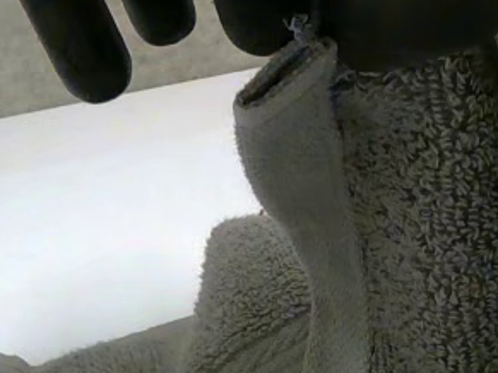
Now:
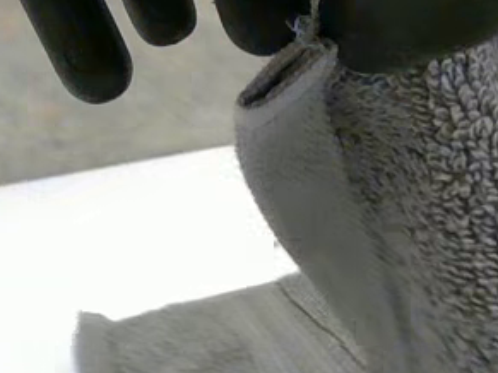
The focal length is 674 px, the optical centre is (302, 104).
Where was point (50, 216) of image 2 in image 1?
[136, 128]
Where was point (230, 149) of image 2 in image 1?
hidden
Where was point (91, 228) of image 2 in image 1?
[171, 138]
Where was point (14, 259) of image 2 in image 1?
[103, 166]
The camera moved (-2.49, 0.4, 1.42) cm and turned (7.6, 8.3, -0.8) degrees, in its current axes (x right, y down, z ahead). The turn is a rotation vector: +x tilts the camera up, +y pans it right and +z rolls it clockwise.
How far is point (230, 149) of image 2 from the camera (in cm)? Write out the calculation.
Same point in image 1: hidden, so can't triangulate
Depth by eye ≈ 66.1 cm
